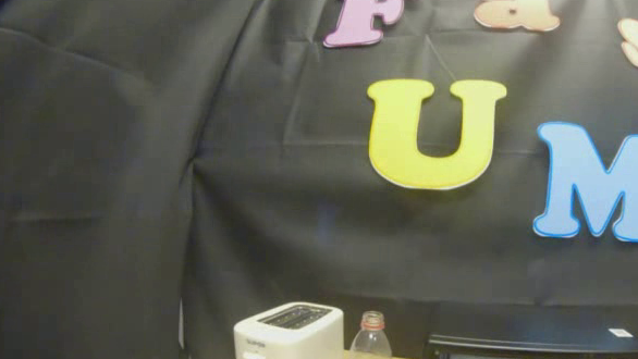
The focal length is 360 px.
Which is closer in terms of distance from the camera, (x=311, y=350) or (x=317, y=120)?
(x=311, y=350)

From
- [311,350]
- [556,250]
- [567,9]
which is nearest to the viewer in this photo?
[311,350]

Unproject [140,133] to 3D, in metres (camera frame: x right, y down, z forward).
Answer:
(-0.478, -0.157, 0.830)

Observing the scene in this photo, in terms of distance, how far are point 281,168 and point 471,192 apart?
511 mm

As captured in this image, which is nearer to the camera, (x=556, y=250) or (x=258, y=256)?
(x=556, y=250)

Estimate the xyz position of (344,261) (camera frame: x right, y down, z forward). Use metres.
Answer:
(0.060, 0.232, 0.847)

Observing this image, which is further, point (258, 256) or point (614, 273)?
point (258, 256)

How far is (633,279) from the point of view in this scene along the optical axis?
55.5 cm

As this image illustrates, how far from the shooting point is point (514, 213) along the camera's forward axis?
724 mm

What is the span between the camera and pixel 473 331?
16.50 inches

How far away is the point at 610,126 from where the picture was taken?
673mm

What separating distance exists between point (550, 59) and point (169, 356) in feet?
4.677

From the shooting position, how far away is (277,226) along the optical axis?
3.057 feet

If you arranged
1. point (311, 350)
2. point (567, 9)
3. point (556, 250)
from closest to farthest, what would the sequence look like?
point (311, 350), point (556, 250), point (567, 9)

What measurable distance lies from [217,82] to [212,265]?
651 millimetres

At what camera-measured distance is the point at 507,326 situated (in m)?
0.429

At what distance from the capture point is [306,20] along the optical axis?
1.103m

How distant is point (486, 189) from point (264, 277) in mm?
644

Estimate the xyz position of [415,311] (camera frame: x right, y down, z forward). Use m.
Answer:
(0.223, 0.361, 0.756)

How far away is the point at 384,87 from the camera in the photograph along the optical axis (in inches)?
36.37

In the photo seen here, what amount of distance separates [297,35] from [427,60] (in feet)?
1.486

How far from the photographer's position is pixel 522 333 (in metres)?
0.394

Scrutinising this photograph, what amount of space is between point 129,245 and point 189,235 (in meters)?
0.243
